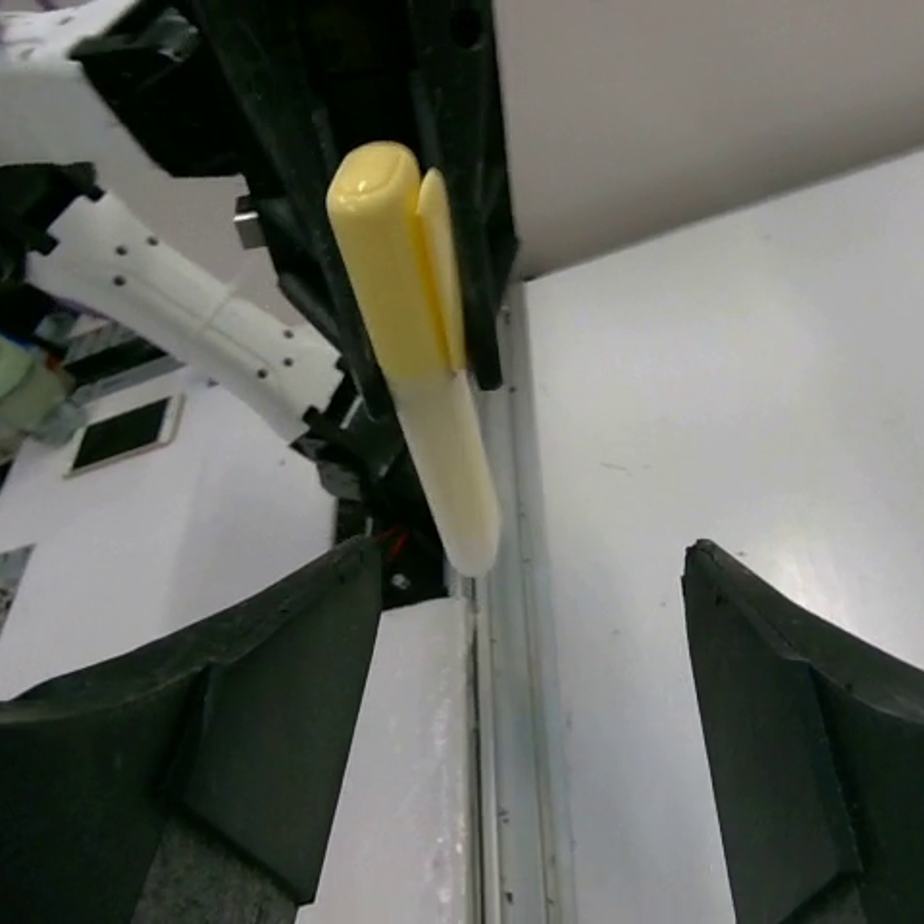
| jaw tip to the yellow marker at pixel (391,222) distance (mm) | 67 |
